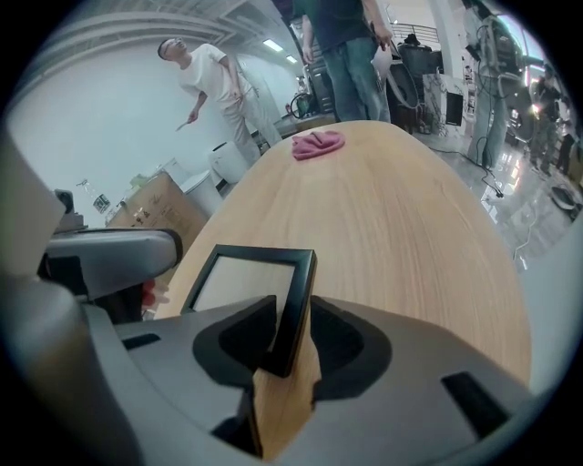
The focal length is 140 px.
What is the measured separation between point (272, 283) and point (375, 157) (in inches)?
11.24

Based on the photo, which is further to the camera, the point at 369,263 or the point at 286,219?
the point at 286,219

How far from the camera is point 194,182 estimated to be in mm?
951

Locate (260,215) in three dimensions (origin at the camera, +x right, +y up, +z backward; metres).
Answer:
(-0.051, 0.027, -0.224)

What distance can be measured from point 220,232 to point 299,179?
177mm

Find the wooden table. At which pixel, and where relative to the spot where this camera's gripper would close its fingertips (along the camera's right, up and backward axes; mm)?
(411, 209), offset (147, 79, -24)

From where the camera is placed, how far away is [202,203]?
1.026 metres

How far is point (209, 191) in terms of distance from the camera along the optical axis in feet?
3.450

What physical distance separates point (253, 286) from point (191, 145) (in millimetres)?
1975

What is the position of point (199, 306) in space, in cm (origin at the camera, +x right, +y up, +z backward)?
(-11.0, -9.0, -13.5)

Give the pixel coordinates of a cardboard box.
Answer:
[155,213]

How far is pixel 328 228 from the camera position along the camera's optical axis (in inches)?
6.20

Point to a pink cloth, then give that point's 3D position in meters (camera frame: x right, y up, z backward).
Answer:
(317,144), at (0.066, 0.222, -0.312)

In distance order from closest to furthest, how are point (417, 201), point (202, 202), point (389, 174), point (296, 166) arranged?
point (417, 201), point (389, 174), point (296, 166), point (202, 202)

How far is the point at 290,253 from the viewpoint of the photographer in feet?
0.460

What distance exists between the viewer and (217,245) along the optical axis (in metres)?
0.192

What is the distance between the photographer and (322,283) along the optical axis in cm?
12.0

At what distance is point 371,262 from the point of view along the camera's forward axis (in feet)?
0.378
